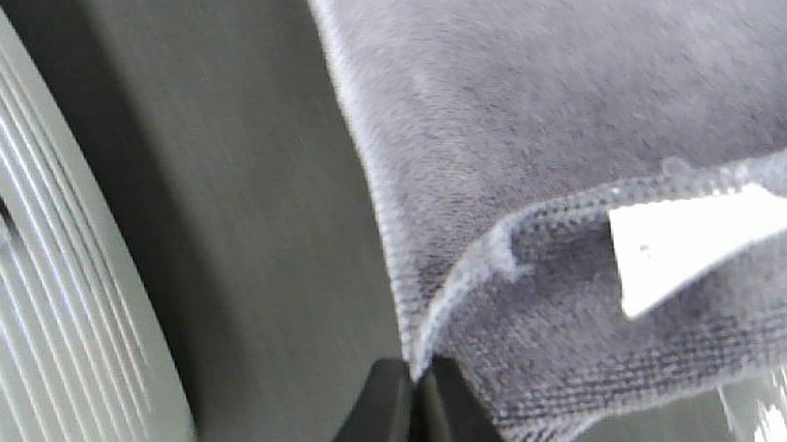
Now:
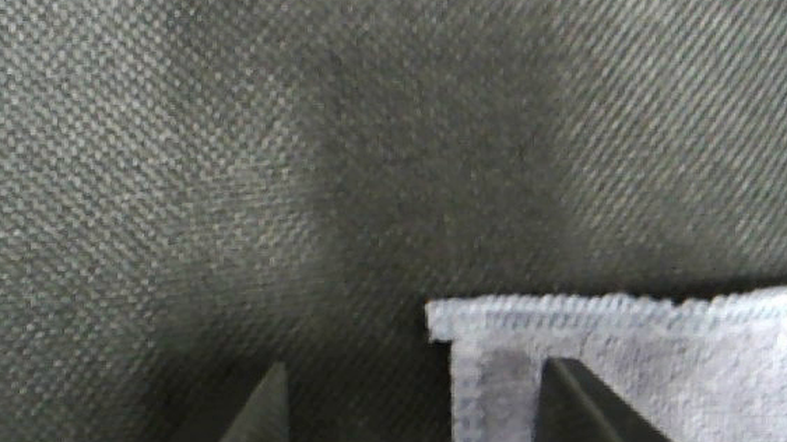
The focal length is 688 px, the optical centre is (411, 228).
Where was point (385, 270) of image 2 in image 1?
out of view
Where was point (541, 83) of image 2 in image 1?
out of view
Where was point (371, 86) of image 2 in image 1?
out of view
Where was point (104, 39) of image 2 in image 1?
out of view
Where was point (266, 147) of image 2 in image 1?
out of view
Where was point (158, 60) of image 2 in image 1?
out of view
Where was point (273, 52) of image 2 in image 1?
out of view
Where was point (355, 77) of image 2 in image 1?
out of view
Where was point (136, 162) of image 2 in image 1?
out of view
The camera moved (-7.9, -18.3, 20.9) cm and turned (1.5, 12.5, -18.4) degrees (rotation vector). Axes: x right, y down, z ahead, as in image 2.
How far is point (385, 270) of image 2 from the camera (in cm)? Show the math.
Same point in image 1: out of view, so can't triangulate
Estimated depth ≈ 12.3 cm
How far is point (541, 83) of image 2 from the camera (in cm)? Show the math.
Same point in image 1: out of view, so can't triangulate
Estimated depth ≈ 12.7 cm
